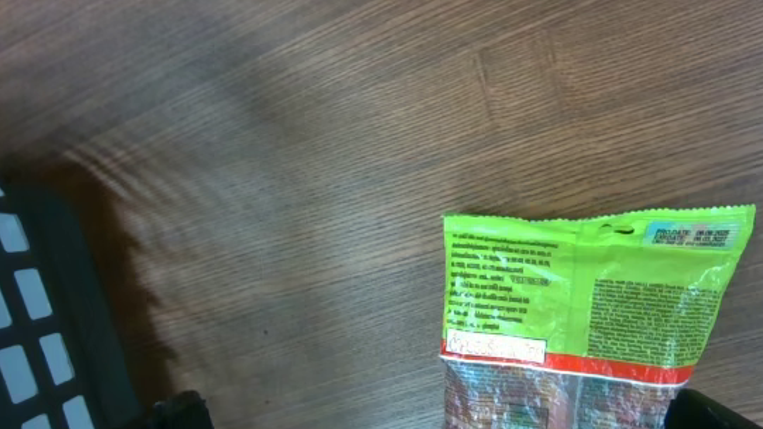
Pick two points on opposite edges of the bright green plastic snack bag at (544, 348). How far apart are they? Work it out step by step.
Real size ≈ 12.3 cm
Opposite edges: (443, 342), (697, 359)
Apparent size = √((697 − 443)² + (359 − 342)²) = 255 px
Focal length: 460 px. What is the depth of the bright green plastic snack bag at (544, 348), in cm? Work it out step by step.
Depth = focal length × real size ÷ apparent size = 460 × 12.3 ÷ 255 = 22.2 cm
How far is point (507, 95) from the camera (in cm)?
24.1
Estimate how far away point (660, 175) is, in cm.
23.5
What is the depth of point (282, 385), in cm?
28.1
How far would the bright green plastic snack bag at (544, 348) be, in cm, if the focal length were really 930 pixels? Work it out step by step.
Depth = focal length × real size ÷ apparent size = 930 × 12.3 ÷ 255 = 44.9 cm
